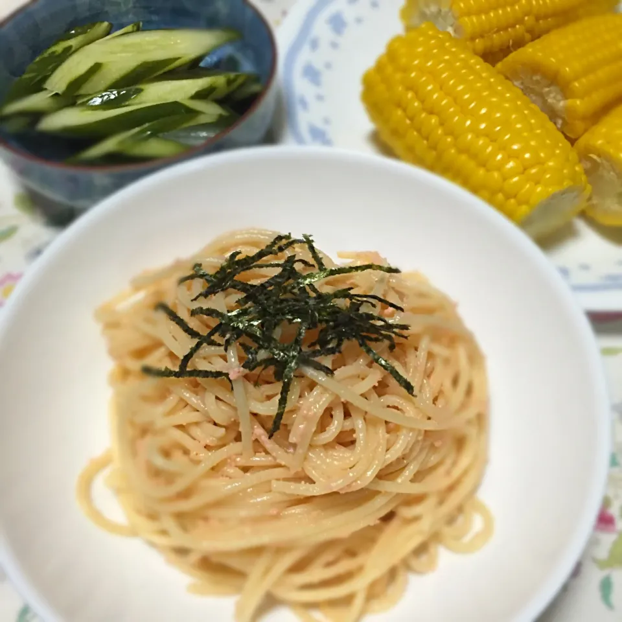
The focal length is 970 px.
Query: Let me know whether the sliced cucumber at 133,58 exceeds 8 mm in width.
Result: yes
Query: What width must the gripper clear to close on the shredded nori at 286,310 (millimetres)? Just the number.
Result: 75
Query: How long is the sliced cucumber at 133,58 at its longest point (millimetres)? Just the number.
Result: 75
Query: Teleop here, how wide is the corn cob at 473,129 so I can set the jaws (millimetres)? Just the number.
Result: 42
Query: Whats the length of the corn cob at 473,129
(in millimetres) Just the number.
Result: 91
